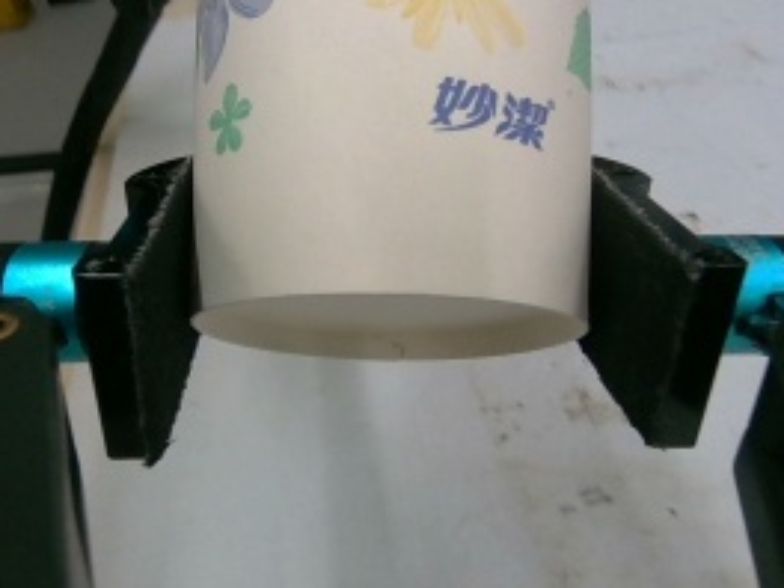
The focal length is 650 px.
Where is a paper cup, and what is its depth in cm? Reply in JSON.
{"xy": [393, 155], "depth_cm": 7.6}
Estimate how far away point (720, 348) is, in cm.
7.6
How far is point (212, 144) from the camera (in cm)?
8.8
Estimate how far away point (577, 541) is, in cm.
17.9
